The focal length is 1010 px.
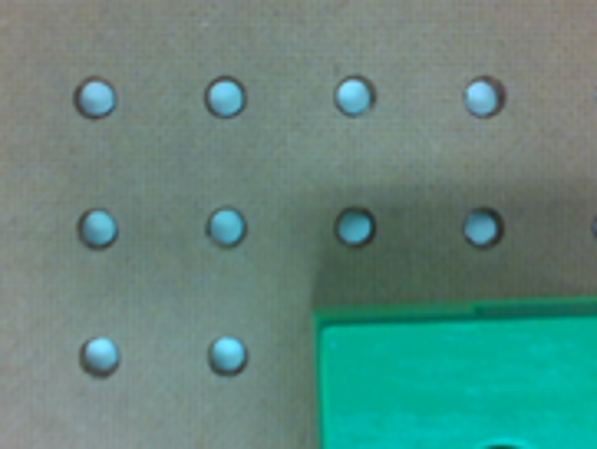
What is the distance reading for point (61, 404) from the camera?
0.630 feet

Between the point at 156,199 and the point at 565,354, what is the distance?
7.9cm

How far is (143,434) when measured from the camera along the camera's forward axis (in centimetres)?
19.3

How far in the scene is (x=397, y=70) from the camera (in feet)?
0.630

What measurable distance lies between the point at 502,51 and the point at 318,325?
0.065m

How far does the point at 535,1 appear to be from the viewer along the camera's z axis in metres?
0.192

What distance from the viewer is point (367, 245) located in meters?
0.193

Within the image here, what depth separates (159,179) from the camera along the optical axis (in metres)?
0.191

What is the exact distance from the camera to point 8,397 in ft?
0.628

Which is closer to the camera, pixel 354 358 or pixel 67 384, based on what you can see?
pixel 354 358

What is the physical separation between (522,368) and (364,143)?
0.174 feet

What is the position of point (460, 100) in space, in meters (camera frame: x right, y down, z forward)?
(0.030, -0.023, 0.193)

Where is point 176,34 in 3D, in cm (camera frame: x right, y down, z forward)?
(-2.3, -3.6, 19.0)

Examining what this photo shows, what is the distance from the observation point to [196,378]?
193 millimetres

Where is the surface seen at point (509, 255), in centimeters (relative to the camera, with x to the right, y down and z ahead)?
(4.0, 0.6, 19.4)

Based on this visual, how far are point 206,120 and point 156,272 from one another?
30 millimetres

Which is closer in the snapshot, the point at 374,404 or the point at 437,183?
the point at 374,404

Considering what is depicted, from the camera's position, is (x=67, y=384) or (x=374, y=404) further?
(x=67, y=384)

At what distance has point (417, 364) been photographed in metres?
0.164

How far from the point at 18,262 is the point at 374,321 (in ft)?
0.231
